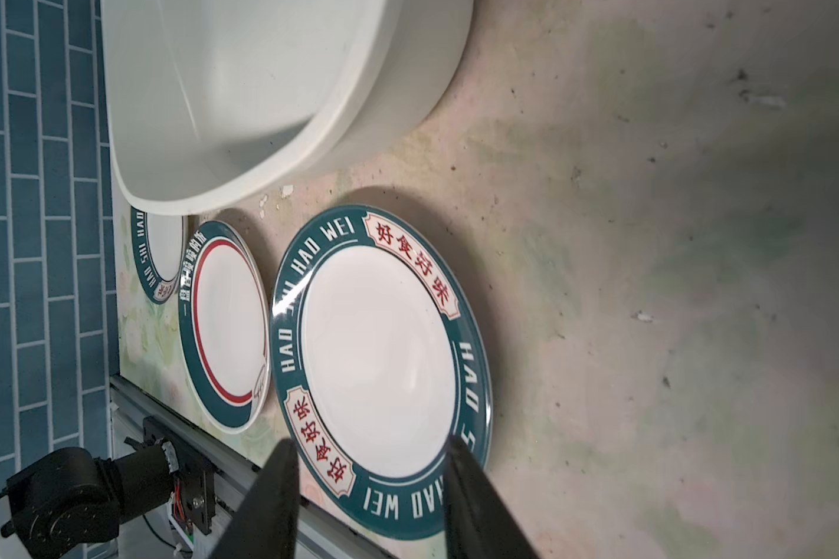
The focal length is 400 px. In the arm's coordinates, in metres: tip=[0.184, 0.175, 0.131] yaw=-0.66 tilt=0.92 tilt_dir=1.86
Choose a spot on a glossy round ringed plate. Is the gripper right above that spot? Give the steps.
Glossy round ringed plate: at (382, 378)
Going straight down, the gripper lands at: (552, 352)
Offset right in the picture ≈ -0.101 m
Offset up in the picture ≈ -0.035 m
Picture right, in the arm's axes = (cos(yaw), sin(yaw)) = (cos(-0.66), sin(-0.66)) = (0.790, -0.613)
Picture up, in the arm's axes = (-sin(yaw), cos(yaw)) = (0.613, 0.790)
Move = offset right × picture right + offset up × picture up = -0.101 × (0.790, -0.613) + (-0.035) × (0.613, 0.790) = (-0.101, 0.034) m
New position = tip + move = (0.184, 0.175) + (-0.101, 0.034) = (0.083, 0.209) m
Length of the move = √((-0.101)² + 0.034²) = 0.107 m
Lined up (within 0.02 m)? 0.107 ≥ 0.02, so no
